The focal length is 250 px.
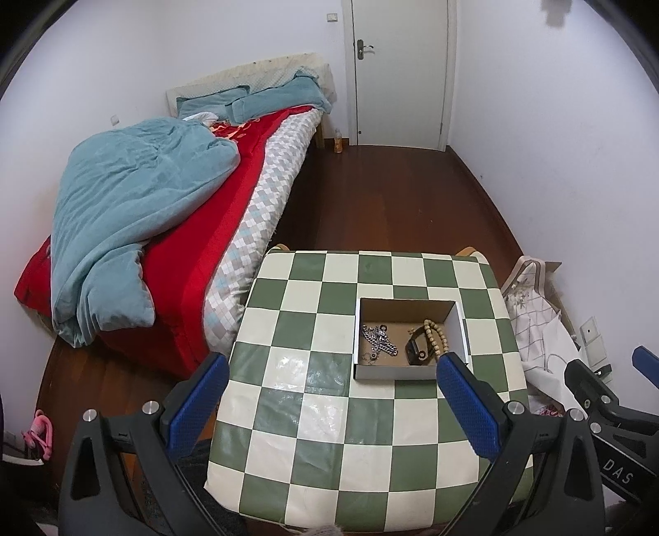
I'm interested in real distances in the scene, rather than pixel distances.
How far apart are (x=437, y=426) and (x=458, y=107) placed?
2307 mm

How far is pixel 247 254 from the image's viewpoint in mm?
619

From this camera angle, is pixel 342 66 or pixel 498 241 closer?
pixel 498 241

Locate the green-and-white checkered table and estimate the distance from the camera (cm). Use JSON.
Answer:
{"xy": [313, 404], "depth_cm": 37.8}

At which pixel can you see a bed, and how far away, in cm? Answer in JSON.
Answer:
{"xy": [173, 215], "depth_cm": 59.5}

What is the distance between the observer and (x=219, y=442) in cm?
33.0

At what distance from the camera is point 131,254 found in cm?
46.0

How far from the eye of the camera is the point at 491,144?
1.237 metres

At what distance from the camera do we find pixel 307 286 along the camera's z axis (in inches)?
21.11

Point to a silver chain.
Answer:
(378, 339)

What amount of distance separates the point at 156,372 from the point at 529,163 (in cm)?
202.8

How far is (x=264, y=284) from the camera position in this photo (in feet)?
1.792

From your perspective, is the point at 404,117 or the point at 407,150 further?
the point at 407,150

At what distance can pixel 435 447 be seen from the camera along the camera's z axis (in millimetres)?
312

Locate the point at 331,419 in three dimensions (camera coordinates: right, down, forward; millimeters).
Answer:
(1, 222, 360)

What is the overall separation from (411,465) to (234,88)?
2.530m

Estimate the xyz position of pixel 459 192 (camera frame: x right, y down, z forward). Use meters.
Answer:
(0.923, -0.629, 1.587)

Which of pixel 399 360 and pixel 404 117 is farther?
pixel 404 117

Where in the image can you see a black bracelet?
(415, 351)

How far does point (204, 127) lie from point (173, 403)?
1.137 meters

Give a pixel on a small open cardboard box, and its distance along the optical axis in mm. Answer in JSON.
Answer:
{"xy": [395, 374], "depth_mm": 372}

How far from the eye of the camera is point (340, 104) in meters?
1.827
